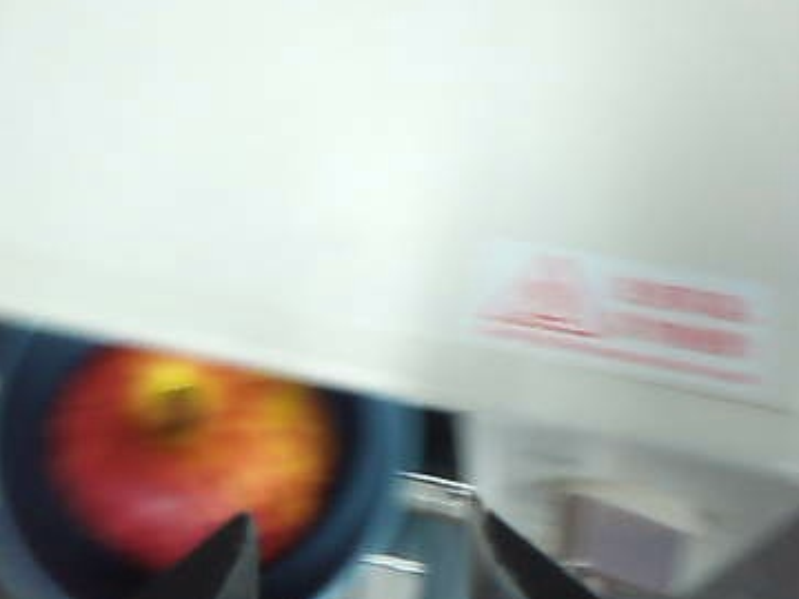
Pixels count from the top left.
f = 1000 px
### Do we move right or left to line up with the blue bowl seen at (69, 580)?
Left, judging by the image.

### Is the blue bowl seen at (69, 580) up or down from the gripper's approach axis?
It's down.

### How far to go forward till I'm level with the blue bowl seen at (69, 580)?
10.2 cm more.

